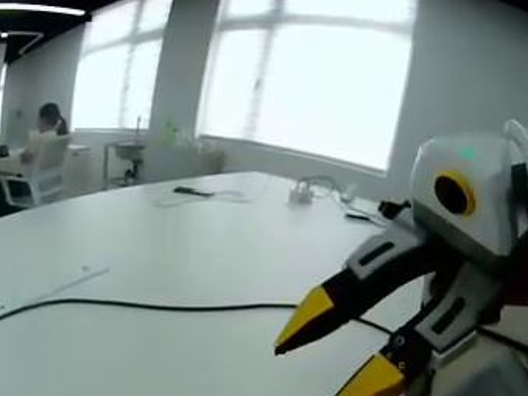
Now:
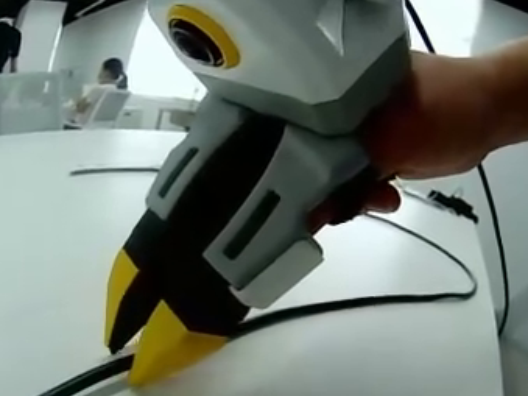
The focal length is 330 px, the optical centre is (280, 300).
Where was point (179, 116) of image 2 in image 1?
[126, 150]
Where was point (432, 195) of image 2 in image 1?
[382, 208]
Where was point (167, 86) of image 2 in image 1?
[111, 118]
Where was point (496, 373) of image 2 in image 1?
out of view
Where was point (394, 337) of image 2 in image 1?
out of view
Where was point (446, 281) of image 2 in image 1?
out of view
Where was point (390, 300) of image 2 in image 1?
out of view
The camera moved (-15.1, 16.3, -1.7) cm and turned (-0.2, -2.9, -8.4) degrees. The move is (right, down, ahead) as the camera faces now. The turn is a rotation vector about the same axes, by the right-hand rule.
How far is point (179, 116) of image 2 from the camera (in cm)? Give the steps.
In image 1: (126, 150)
Lens distortion: too large to triangulate
Depth by eye ≈ 287.7 cm
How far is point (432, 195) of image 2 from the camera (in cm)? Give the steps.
In image 1: (382, 208)
Lens distortion: too large to triangulate
Depth by eye ≈ 156.0 cm
